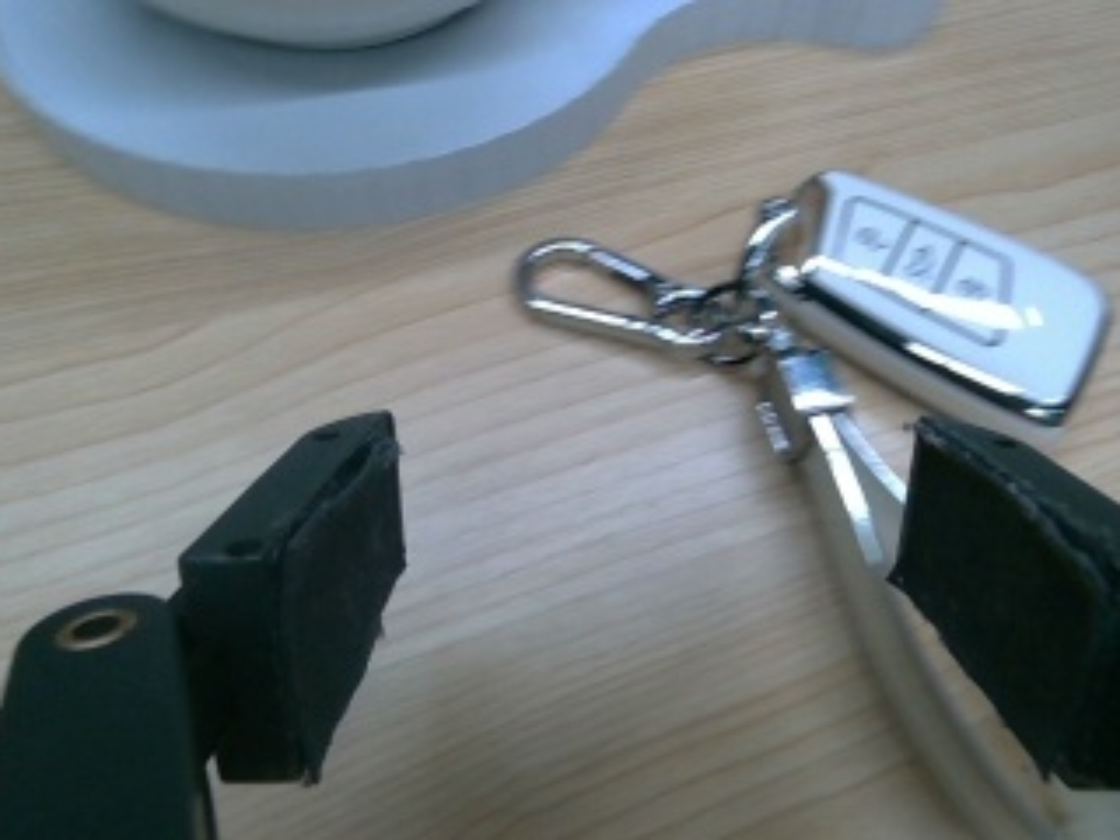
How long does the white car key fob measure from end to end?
Looks like 6.0 cm.
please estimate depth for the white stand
Somewhere near 16.2 cm.
